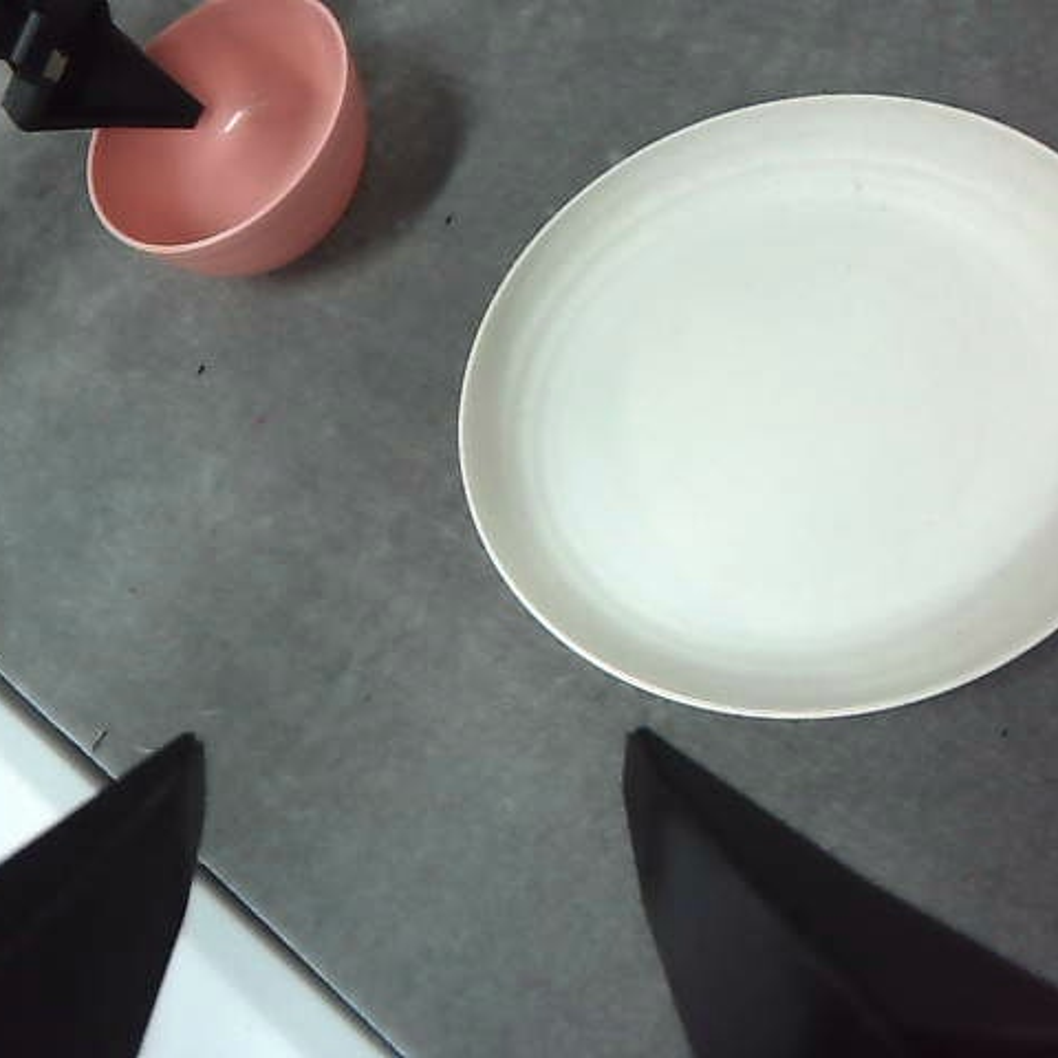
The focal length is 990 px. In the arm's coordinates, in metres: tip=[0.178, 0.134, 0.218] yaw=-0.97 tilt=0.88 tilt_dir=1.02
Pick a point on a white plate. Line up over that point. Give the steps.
White plate: pixel (781, 408)
Where the gripper would land: (704, 881)
Gap right in the picture ≈ 0.040 m
Gap up in the picture ≈ 0.143 m
Picture right, in the arm's axes = (cos(yaw), sin(yaw)) = (cos(-0.97), sin(-0.97)) = (0.565, -0.825)
Picture up, in the arm's axes = (-sin(yaw), cos(yaw)) = (0.825, 0.565)
Move = gap right × picture right + gap up × picture up = 0.040 × (0.565, -0.825) + 0.143 × (0.825, 0.565) = (0.141, 0.048) m
Goal = tip + move = (0.178, 0.134) + (0.141, 0.048) = (0.319, 0.182) m
Length of the move = √(0.141² + 0.048²) = 0.149 m
Lined up before moving (within 0.02 m)? 0.149 ≥ 0.02, so no
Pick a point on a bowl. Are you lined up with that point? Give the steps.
Bowl: pixel (228, 197)
Where the gripper would land: (704, 881)
Gap right in the picture ≈ -0.174 m
Gap up in the picture ≈ 0.290 m
Picture right, in the arm's axes = (cos(yaw), sin(yaw)) = (cos(-0.97), sin(-0.97)) = (0.565, -0.825)
Picture up, in the arm's axes = (-sin(yaw), cos(yaw)) = (0.825, 0.565)
Move = gap right × picture right + gap up × picture up = -0.174 × (0.565, -0.825) + 0.290 × (0.825, 0.565) = (0.141, 0.307) m
Goal = tip + move = (0.178, 0.134) + (0.141, 0.307) = (0.319, 0.441) m
Length of the move = √(0.141² + 0.307²) = 0.338 m
Lined up (within 0.02 m)? 0.338 ≥ 0.02, so no
